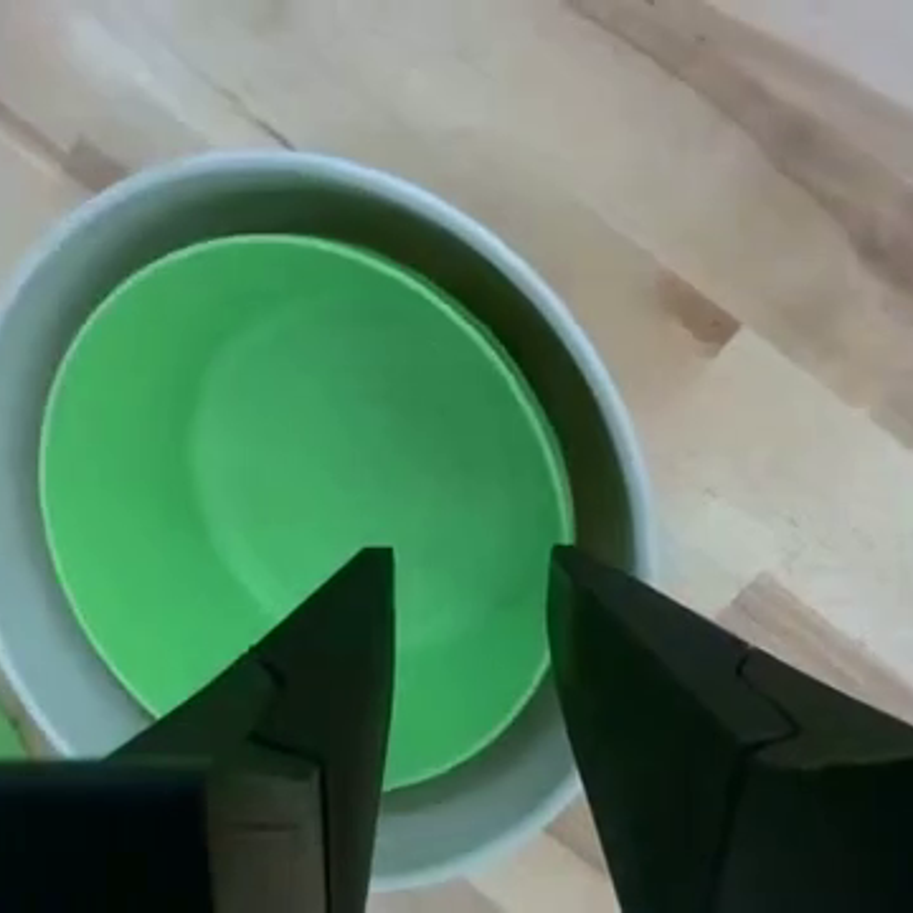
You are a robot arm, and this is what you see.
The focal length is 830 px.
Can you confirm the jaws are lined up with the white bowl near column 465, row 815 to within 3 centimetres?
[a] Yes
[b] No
b
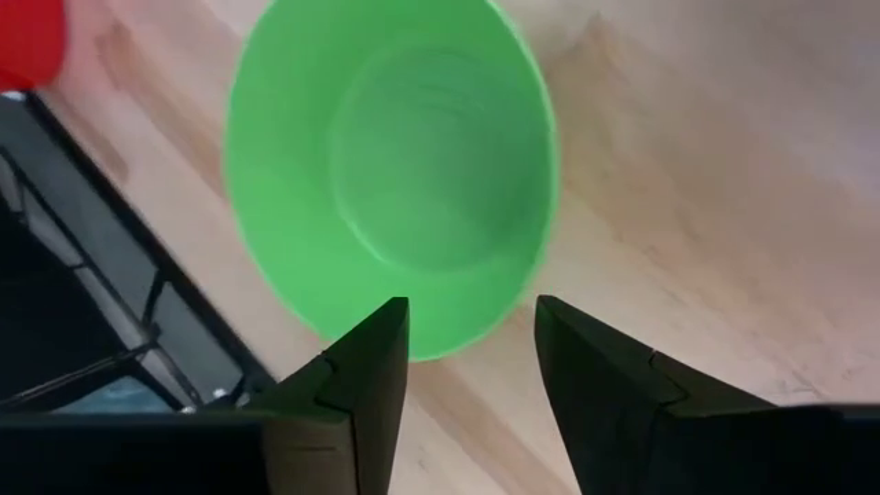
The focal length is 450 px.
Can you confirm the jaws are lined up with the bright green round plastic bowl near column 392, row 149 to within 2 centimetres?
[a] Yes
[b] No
b
